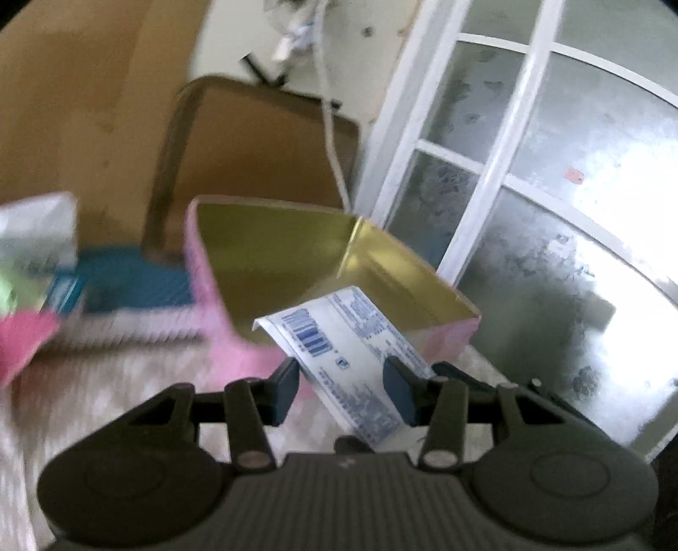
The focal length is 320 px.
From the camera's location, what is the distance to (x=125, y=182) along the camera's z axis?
0.355 meters

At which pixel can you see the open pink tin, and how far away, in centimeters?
(237, 347), 19.6 centimeters

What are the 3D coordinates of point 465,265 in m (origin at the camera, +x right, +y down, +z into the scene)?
(0.208, -0.043, 0.528)

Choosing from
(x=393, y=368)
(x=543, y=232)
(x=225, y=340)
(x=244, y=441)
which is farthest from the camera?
(x=543, y=232)

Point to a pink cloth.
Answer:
[21,339]

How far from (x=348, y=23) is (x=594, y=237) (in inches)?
21.71

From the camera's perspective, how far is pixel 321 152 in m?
0.518

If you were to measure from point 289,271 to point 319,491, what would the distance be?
471 millimetres

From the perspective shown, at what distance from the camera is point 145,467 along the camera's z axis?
0.045 meters

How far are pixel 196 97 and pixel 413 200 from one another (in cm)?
46.2

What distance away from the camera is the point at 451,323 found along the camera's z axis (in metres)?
0.318

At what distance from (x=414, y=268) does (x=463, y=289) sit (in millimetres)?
136

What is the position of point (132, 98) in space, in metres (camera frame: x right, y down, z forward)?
(-0.290, -0.260, 0.291)

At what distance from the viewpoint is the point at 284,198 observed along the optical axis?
519 millimetres

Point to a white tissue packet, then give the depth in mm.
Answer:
(339,334), 181 mm

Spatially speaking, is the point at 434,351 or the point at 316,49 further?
the point at 316,49

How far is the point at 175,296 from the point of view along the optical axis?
31.5cm

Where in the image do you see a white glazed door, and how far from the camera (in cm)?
(508,169), 43.9 cm

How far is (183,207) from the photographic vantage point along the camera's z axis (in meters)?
0.423

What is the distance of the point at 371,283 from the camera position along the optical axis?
520 mm
